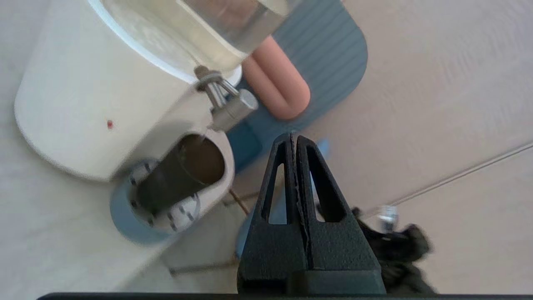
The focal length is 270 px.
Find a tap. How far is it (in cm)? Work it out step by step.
Position in the image: (230, 111)
Edges: (198, 66), (239, 122)
Size in pixels = √((239 - 198)² + (122 - 66)²) = 69 px
True size ≈ 7.8 cm
Distance from the camera = focal length × true size / size in pixels = 270 × 7.8 / 69 = 30.5 cm
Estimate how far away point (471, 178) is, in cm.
116.2
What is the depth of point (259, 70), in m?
1.25
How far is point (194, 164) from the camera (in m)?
0.39
